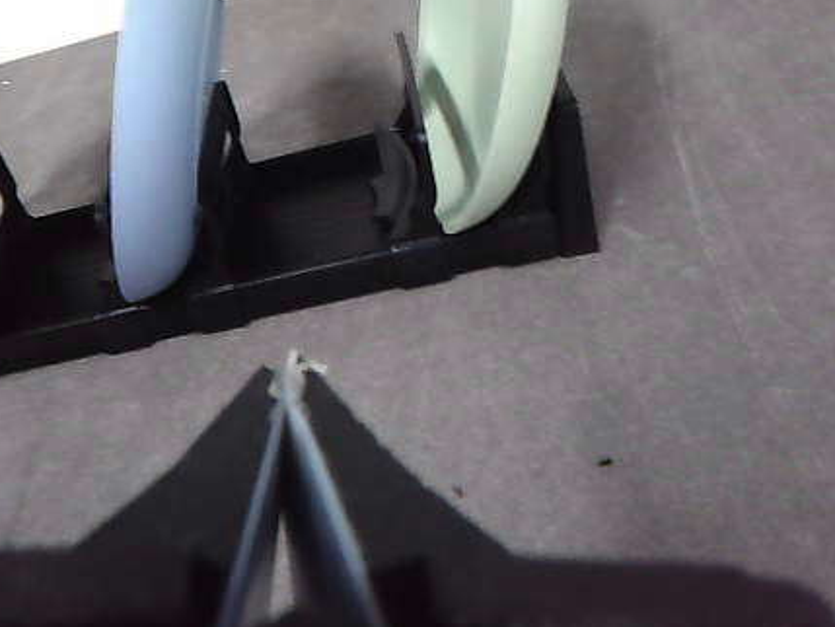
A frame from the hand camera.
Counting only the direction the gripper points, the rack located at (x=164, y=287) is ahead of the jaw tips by 0.24 m.
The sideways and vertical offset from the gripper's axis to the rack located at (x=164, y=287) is 0.06 m left and 0.10 m down.
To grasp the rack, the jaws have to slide left.
